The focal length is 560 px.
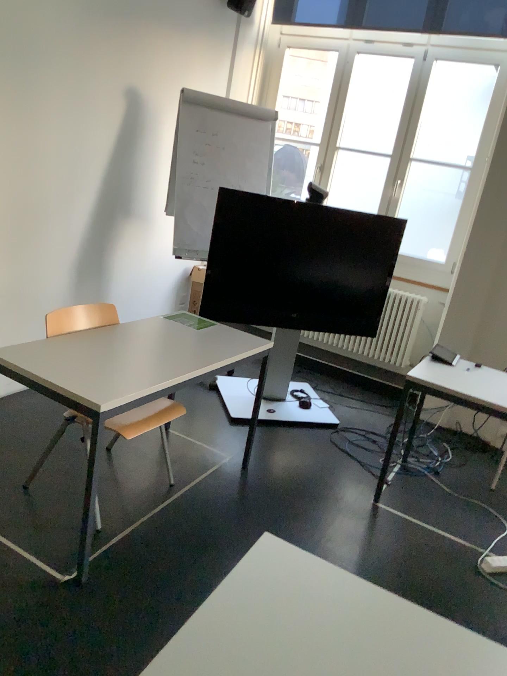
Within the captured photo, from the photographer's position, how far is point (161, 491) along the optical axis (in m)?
2.68

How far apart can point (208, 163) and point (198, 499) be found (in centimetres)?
223

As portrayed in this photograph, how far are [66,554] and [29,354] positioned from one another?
31.1 inches

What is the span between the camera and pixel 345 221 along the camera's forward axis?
3645mm

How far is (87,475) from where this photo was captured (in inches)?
76.8

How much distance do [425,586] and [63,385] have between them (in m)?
1.69

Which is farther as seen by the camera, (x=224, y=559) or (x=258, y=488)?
(x=258, y=488)

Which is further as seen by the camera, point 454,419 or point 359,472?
point 454,419

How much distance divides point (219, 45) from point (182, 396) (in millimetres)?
2649

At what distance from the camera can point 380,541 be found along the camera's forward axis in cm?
261

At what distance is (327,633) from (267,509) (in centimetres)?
163

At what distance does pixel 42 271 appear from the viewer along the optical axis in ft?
10.8

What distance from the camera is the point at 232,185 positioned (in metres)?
3.88

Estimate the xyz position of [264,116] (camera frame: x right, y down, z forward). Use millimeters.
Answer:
(80, -1490, 3893)

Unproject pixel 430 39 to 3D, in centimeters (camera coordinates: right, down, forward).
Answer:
(130, -213, 411)

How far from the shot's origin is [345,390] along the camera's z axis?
4406 mm

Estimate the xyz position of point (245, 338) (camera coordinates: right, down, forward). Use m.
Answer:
(-0.03, 0.04, 2.76)

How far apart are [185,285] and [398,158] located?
6.50 ft

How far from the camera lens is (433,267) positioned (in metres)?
4.52

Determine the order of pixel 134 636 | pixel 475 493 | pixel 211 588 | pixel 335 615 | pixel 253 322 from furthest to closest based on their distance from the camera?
pixel 253 322 > pixel 475 493 > pixel 211 588 > pixel 134 636 > pixel 335 615

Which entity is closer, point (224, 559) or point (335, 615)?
point (335, 615)

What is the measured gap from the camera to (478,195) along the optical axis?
3.79m

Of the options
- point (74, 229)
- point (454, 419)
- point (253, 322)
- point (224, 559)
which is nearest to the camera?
point (224, 559)
